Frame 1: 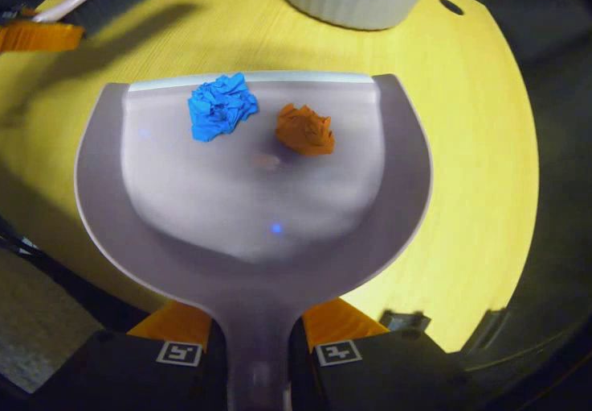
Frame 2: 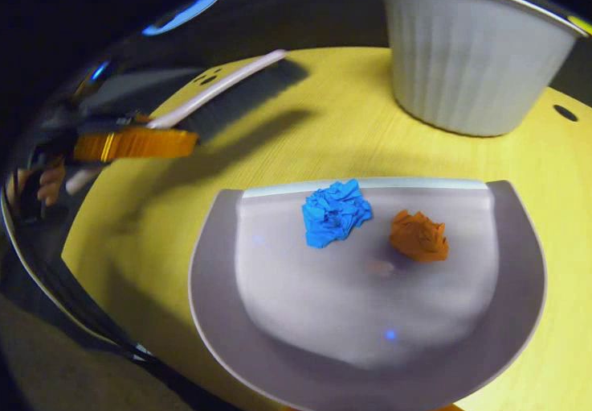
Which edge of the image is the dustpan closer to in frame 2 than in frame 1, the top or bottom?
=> Bottom.
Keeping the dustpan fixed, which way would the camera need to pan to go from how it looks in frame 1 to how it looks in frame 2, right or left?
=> Left.
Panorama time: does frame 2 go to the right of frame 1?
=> No.
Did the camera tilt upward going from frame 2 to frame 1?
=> No.
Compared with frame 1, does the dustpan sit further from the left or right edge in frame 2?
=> Left.
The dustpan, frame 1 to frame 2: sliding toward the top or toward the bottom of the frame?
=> Toward the bottom.
